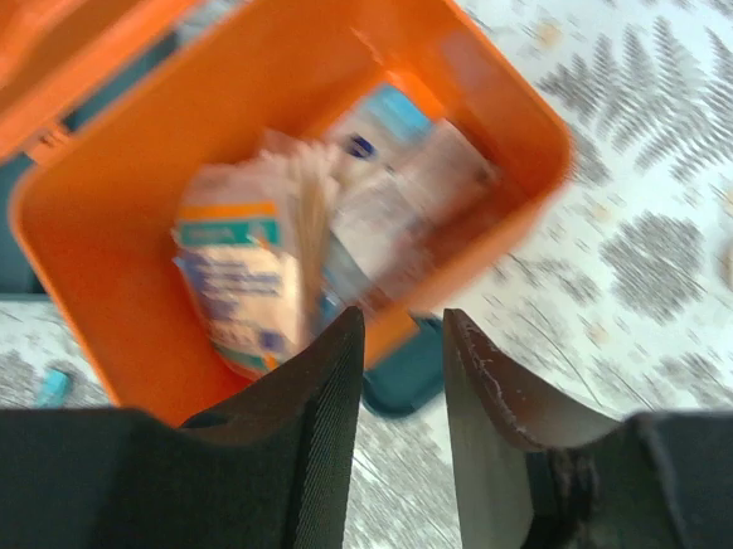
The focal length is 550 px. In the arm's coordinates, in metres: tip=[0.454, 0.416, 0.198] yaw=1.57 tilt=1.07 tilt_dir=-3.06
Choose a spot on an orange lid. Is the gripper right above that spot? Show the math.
Orange lid: at (5, 25)
Spot straight below the gripper: (433, 331)
Offset right in the image ~ -0.159 m
Offset up in the image ~ 0.117 m
Image right, in the arm's axes = (cos(yaw), sin(yaw)) = (cos(1.57), sin(1.57)) = (0.001, 1.000)
Image up, in the arm's axes = (-sin(yaw), cos(yaw)) = (-1.000, 0.001)
Move = offset right * image right + offset up * image up = -0.159 * (0.001, 1.000) + 0.117 * (-1.000, 0.001) = (-0.117, -0.159) m
Target = tip + move = (0.454, 0.416) + (-0.117, -0.159) = (0.337, 0.257) m
Length of the move = sqrt((-0.117)**2 + (-0.159)**2) = 0.197 m
Lined up (within 0.02 m)? 0.197 >= 0.02, so no
